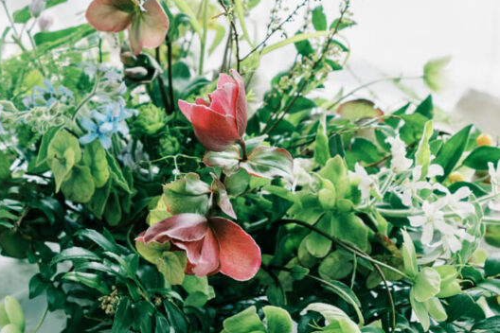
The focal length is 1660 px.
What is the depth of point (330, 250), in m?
1.123
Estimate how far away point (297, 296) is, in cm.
113.3
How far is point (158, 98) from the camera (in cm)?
117.6
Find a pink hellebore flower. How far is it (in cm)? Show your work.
Pixel: (208, 245)
Opposite edges: (151, 226), (259, 263)
Span in pixels = sqrt((259 - 151)^2 + (263 - 226)^2) = 114 px
Physical span: about 7.4 cm
Distance = focal length * physical span / span in pixels = 1660 * 7.4 / 114 = 107.8 cm
